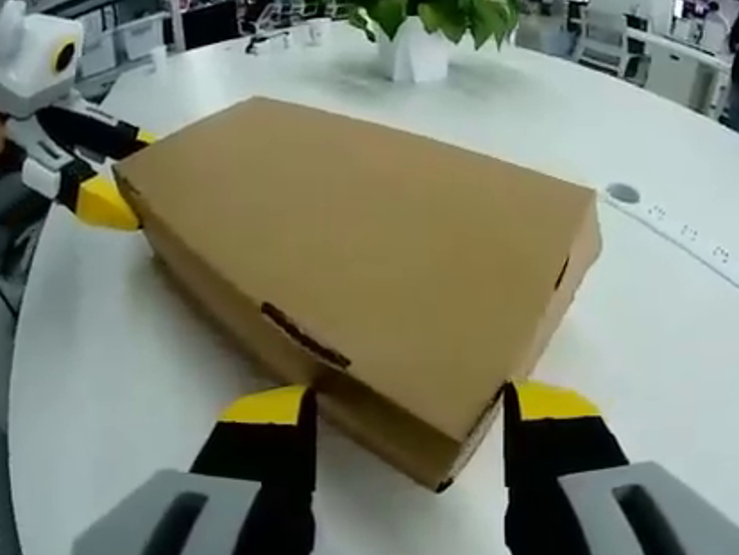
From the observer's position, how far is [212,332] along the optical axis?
0.237 metres

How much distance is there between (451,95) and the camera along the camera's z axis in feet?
1.828

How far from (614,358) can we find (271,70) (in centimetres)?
86.8

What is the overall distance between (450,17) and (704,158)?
470mm

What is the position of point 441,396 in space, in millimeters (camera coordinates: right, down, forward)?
(19, 34, 101)

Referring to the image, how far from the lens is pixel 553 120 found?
473 mm

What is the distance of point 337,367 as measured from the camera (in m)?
0.113

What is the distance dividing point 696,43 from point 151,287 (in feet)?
18.631

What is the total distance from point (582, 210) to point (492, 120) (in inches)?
14.67

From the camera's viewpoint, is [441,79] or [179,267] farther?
[441,79]

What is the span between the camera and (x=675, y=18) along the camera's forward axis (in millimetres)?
2912

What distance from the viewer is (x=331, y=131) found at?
232 mm

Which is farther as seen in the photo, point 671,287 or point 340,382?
point 671,287

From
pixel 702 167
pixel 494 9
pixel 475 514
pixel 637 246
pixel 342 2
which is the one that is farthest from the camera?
pixel 342 2

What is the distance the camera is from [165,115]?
59.6 cm

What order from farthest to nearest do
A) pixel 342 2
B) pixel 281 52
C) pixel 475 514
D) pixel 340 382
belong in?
pixel 281 52 > pixel 342 2 > pixel 475 514 > pixel 340 382

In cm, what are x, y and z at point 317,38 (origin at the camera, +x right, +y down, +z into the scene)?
(-17.4, -71.2, 96.7)

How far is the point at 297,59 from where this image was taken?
2.747 ft

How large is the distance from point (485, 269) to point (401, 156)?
94 millimetres

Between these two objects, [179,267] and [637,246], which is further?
[637,246]

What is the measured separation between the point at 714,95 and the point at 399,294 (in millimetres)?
3479

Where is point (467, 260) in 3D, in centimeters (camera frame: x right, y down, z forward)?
(3.6, -0.6, 13.7)

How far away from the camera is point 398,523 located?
14.8 centimetres
